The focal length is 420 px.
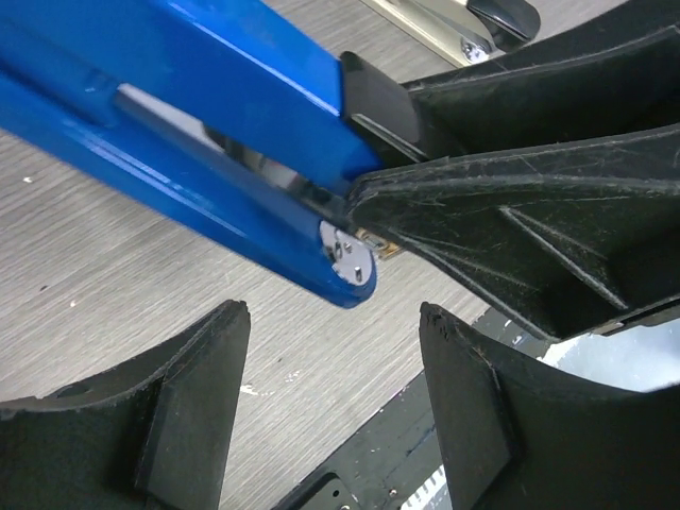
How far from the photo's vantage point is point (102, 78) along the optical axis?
8.4 cm

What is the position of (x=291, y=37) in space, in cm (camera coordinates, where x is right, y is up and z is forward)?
(-1.0, 4.6, 8.7)

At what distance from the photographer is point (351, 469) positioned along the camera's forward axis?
35.9cm

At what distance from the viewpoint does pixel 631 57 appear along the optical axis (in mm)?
109

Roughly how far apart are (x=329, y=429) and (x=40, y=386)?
20.6 cm

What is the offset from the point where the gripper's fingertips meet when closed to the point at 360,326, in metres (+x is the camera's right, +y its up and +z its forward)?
(0.019, -0.039, 0.194)

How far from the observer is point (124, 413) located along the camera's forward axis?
62 mm

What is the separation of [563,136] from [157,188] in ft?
0.395

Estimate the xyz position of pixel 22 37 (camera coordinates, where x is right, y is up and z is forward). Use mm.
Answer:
(-59, 41, 77)

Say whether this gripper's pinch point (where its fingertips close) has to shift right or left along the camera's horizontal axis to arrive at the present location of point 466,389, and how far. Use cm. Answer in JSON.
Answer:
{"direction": "right", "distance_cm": 3.2}

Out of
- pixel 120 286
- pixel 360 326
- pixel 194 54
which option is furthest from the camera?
pixel 360 326

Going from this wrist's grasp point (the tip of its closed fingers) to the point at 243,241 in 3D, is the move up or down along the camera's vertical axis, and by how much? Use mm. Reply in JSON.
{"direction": "up", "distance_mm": 23}

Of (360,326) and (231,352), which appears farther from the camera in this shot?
(360,326)

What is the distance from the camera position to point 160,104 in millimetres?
100

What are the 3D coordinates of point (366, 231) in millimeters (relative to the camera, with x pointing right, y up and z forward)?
(7, 7, 110)

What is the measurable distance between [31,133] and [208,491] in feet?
0.301

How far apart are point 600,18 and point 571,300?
0.081 meters

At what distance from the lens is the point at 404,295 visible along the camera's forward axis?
1.187ft

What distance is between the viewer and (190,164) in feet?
0.341

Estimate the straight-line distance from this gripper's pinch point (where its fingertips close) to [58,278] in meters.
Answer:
0.181

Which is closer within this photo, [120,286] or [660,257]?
[660,257]

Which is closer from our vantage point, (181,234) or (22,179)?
(22,179)

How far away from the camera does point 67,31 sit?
0.075 m

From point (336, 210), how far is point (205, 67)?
0.055 meters

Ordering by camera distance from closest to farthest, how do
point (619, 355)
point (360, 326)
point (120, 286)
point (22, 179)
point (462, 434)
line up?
point (462, 434) < point (22, 179) < point (120, 286) < point (360, 326) < point (619, 355)

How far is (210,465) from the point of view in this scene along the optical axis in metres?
0.105

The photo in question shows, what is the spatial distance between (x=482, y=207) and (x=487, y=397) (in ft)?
0.144
